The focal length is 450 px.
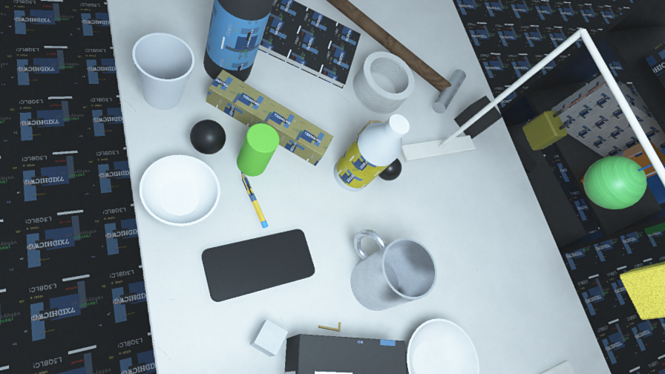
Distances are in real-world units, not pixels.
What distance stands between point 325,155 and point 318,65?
0.552 ft

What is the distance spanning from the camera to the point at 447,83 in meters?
0.867

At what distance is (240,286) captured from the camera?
1.960ft

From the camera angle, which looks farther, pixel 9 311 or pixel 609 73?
pixel 9 311

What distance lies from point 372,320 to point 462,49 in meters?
0.619

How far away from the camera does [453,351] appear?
670 mm

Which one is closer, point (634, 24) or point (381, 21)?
point (381, 21)

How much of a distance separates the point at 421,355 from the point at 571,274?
1676 mm

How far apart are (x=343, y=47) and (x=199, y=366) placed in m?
0.579

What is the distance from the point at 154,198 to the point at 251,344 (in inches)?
9.12

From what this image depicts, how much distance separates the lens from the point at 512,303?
0.755 metres

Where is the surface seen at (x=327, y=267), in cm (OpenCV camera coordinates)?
(-0.7, 11.9, 66.1)

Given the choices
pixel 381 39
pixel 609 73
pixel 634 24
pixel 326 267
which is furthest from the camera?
pixel 634 24

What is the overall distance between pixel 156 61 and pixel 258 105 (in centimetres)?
15.5

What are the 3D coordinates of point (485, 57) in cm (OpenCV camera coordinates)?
(82.0, -69.3, 240.3)

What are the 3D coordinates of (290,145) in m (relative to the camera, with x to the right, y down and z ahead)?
(-0.065, -0.064, 0.699)

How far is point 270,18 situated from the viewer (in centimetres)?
78.7

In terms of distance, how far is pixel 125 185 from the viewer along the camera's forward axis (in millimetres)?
1478

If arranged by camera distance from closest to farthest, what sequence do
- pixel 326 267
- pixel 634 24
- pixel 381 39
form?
pixel 326 267
pixel 381 39
pixel 634 24

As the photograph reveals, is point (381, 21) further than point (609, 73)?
Yes

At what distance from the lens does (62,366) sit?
1.233 meters

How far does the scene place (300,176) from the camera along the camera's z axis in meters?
0.703

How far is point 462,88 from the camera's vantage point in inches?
36.01
